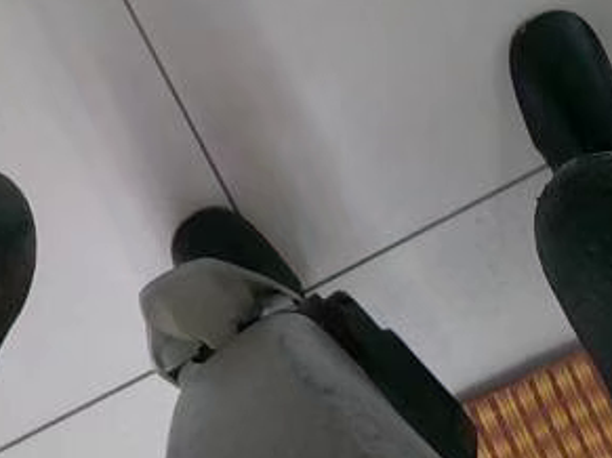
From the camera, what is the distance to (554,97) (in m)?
0.59

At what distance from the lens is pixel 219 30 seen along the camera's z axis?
594mm

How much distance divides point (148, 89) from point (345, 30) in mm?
147

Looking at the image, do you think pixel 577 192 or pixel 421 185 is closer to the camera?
pixel 577 192

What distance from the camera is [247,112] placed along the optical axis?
1.982 ft

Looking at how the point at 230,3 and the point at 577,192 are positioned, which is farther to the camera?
the point at 230,3

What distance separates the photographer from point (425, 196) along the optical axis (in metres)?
0.63

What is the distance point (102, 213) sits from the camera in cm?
59.8

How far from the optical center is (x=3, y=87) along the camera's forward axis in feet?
1.90

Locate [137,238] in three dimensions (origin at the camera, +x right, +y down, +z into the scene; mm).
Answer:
(-121, 6, 603)

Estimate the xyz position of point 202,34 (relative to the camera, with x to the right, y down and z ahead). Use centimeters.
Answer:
(-7.3, -13.8, 59.3)

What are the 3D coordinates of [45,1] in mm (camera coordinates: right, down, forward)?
(-183, -160, 574)

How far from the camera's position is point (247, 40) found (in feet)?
1.96

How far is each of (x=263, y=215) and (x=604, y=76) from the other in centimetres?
25.0

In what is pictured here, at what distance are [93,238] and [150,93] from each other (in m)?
0.11

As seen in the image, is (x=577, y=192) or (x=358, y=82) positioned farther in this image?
(x=358, y=82)

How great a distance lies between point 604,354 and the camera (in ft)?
0.31

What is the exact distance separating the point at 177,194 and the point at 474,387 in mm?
256

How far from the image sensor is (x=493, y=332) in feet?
2.10

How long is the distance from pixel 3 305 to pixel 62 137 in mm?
522

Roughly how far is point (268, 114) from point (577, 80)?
0.21m
